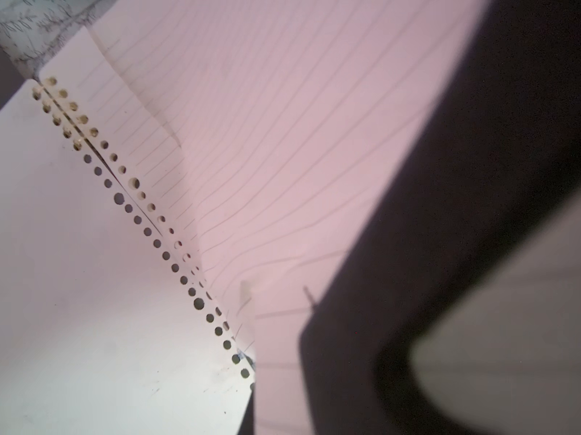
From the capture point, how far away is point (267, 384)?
0.246 ft

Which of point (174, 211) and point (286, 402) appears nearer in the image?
point (286, 402)

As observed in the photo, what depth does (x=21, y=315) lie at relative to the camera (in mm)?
163

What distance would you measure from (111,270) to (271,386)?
0.475 ft

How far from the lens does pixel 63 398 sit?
0.16 metres

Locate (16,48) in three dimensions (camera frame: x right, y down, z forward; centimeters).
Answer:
(-17.9, -10.4, 15.6)

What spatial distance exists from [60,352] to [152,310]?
0.246 ft

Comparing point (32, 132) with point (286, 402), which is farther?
point (32, 132)

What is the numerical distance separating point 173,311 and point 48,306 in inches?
3.57

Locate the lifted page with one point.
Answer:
(318, 150)

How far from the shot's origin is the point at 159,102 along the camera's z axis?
0.15 m

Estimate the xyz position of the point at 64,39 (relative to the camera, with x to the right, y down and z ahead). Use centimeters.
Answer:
(-14.4, -10.6, 15.3)

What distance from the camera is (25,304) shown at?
163 millimetres

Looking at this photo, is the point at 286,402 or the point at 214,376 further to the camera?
the point at 214,376

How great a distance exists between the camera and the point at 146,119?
150 millimetres

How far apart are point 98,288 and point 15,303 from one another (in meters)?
0.07

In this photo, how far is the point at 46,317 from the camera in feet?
0.53

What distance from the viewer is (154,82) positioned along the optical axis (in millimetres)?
146
